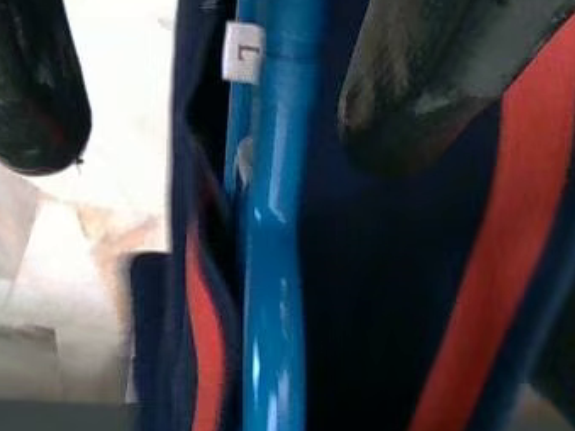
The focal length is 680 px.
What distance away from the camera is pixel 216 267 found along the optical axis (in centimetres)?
10.1

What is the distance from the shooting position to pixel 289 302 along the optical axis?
9.4 centimetres

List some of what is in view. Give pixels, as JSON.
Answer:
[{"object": "blue hanger", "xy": [277, 296]}]

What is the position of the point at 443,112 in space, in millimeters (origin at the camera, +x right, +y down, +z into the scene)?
(19, -13, 85)

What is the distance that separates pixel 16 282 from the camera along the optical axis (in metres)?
1.109

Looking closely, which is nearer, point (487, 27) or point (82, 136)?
point (487, 27)

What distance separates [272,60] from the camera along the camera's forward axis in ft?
0.280

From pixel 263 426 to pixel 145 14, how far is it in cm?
82.2

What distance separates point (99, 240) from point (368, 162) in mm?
1013

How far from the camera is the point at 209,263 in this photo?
0.101 meters

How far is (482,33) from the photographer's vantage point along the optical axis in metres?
0.069

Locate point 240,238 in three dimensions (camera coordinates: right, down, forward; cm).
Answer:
(-0.7, 0.3, 9.8)

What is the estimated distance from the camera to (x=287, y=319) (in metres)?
0.094

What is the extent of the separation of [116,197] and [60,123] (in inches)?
37.78

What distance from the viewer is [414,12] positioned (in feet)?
0.257

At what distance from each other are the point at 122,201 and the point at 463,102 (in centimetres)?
97.7
